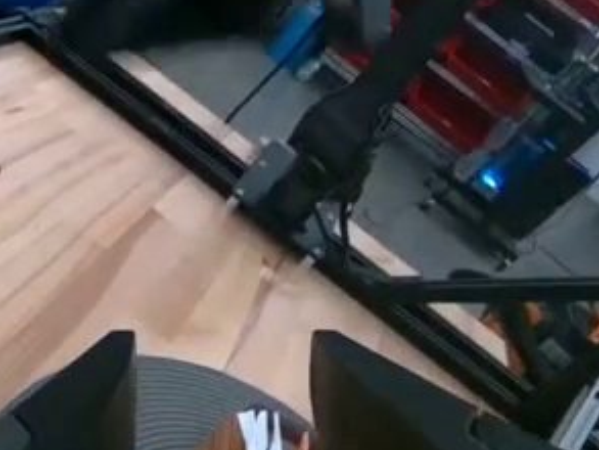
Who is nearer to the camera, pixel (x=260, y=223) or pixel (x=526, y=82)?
Pixel (x=260, y=223).
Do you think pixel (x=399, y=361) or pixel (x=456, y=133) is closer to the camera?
Pixel (x=399, y=361).
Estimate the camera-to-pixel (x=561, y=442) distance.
0.742 m.
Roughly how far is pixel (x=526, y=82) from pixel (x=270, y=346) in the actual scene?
4.064 m.
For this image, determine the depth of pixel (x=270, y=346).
0.605 m.
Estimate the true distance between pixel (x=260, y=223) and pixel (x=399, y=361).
0.212 m.
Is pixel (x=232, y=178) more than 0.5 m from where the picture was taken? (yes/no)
Yes.
